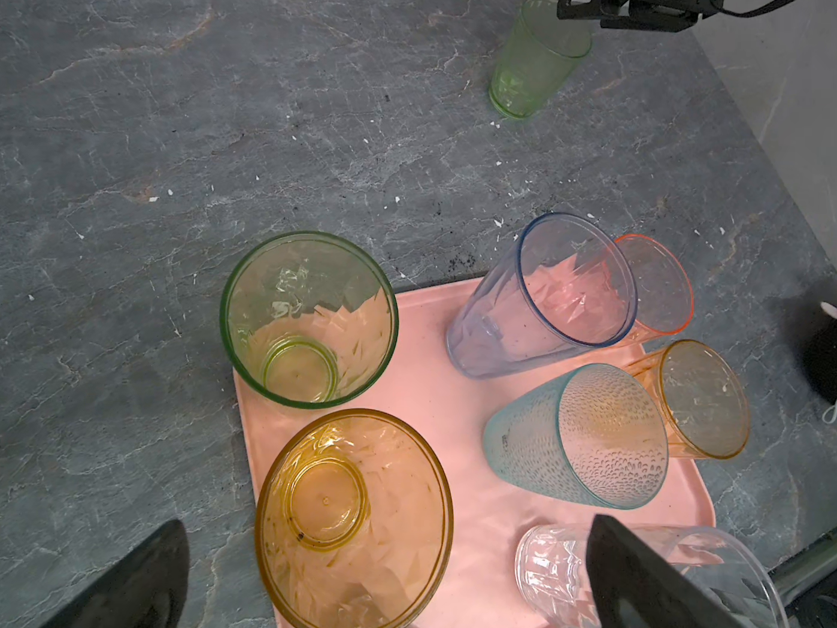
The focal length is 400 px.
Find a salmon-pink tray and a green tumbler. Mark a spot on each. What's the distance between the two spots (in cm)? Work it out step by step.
Salmon-pink tray: pixel (480, 616), depth ≈ 29.6 cm
Green tumbler: pixel (516, 92), depth ≈ 45.6 cm
Offset in the image plane ≈ 45.0 cm
Depth offset = 45.6 - 29.6 = 16.0 cm
Total distance = sqrt(offset in the image plane^2 + depth offset^2) = sqrt(45.0^2 + 16.0^2) = 47.8 cm
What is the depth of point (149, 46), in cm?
38.4
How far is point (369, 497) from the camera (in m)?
0.290
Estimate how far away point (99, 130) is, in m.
0.343
